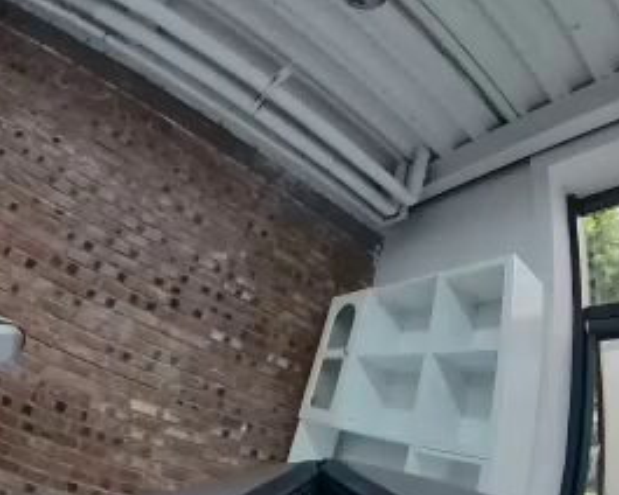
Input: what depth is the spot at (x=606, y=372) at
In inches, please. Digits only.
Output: 45.7
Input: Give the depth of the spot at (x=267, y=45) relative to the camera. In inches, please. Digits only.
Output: 70.2
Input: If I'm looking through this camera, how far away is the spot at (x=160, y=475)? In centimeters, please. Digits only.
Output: 125.4
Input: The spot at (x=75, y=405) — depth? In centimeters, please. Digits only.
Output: 117.1
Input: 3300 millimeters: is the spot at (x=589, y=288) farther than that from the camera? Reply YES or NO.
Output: NO.
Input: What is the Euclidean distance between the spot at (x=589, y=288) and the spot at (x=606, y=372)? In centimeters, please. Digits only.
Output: 40.2
